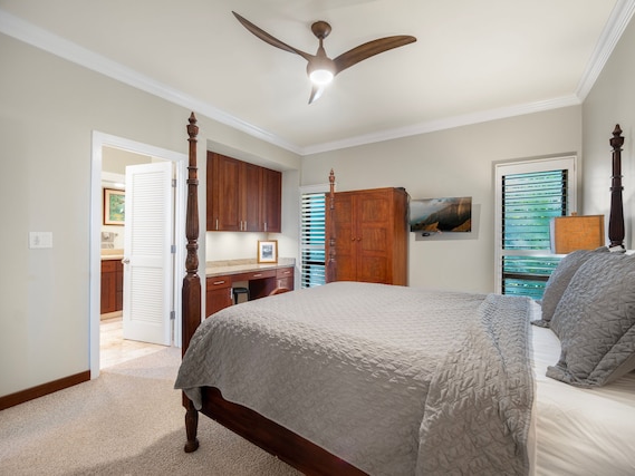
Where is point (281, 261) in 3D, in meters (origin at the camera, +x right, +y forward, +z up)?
(-0.61, 5.26, -0.41)

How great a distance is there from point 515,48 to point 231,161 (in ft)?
11.5

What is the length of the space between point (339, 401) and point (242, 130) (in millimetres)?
3731

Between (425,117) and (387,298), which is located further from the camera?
(425,117)

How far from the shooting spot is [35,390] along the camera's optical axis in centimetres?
239

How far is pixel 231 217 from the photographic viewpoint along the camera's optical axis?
439 centimetres

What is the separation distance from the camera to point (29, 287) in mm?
2378

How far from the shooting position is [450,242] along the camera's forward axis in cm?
375

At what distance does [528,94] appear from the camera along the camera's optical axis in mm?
3027

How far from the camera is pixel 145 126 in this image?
3.04 metres

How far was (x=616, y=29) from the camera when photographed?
2.00 meters

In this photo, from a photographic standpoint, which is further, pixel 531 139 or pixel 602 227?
pixel 531 139

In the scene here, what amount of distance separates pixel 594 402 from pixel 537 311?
1067mm

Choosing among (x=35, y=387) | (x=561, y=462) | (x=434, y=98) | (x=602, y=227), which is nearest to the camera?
(x=561, y=462)

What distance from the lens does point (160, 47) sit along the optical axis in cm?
250

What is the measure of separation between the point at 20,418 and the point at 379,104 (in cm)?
406

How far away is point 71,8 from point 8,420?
9.24 ft

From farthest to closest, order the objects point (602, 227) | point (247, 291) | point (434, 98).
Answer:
point (247, 291)
point (434, 98)
point (602, 227)

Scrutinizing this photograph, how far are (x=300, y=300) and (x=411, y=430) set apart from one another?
112 centimetres

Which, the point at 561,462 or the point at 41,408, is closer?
the point at 561,462

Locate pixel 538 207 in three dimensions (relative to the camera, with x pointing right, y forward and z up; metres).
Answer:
(2.47, 3.22, 0.34)

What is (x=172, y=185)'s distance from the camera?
344cm

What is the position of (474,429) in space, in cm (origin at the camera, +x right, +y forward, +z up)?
(44, 82, -54)
